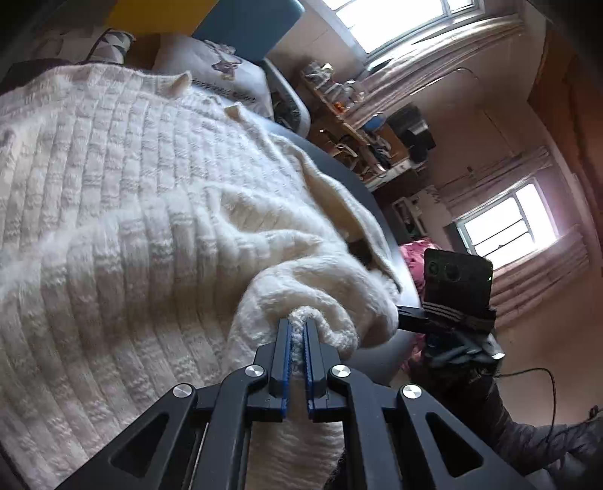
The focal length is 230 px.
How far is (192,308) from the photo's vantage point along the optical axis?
0.504ft

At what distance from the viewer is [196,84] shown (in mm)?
517

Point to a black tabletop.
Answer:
(377, 211)

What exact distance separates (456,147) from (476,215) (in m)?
0.94

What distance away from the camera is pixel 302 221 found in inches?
11.30

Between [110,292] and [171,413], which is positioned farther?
[110,292]

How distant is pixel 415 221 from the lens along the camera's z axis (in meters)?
2.62

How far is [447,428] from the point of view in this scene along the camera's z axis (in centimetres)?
4.8

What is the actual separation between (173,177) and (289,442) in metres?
0.23

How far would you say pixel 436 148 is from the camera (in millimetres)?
2309

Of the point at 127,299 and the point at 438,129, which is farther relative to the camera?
the point at 438,129

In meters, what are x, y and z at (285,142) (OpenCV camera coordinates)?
(-0.023, -0.228, 0.388)

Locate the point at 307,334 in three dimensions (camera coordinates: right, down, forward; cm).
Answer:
(0.5, 3.4, 10.9)

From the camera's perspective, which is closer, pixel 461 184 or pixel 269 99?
pixel 269 99

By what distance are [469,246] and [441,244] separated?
0.48 metres

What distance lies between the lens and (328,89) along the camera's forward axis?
3.650 ft

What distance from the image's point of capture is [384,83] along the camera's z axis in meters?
1.24

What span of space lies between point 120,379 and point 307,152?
52.6cm
